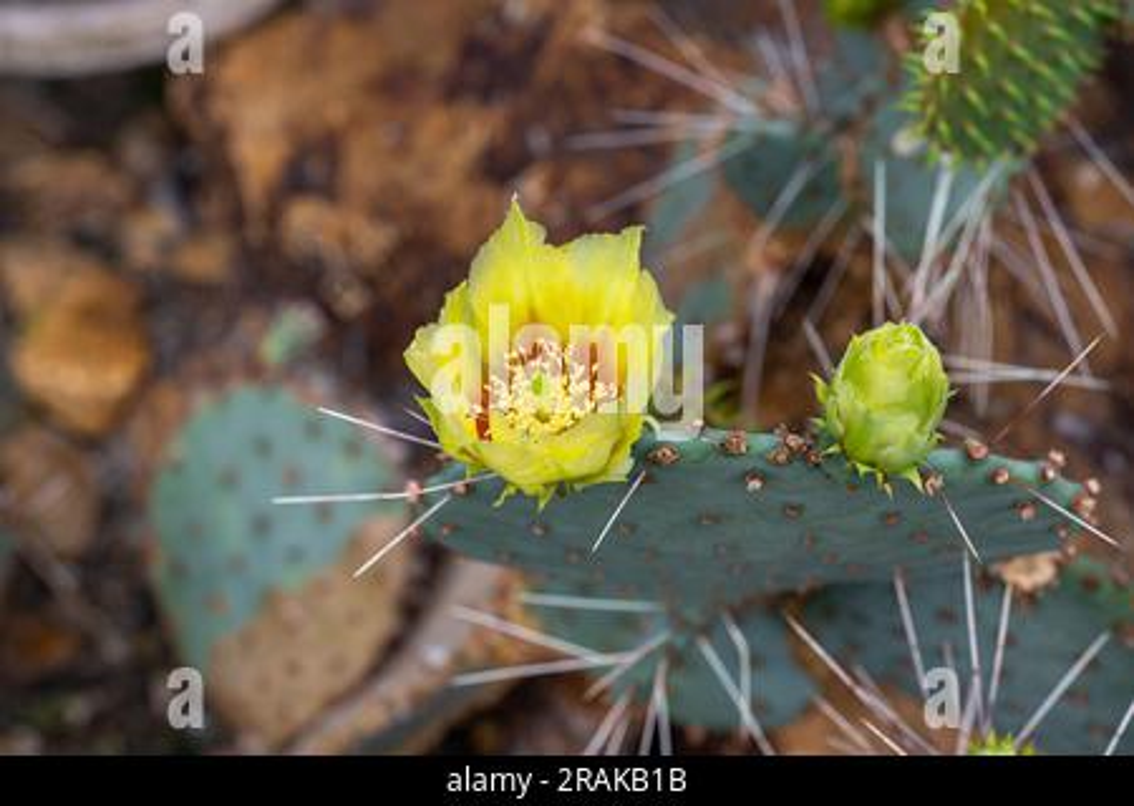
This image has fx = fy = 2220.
the brown rock at (84, 353) distance to camera: 0.845 meters.
the prickly pear cactus at (739, 555) to the brown rock at (84, 353) dist: 0.382 meters.
Euclidean the point at (1082, 603)–the thin curved thorn at (379, 494): 0.191 meters.
the thin curved thorn at (379, 494) z distance from camera: 0.579 meters.
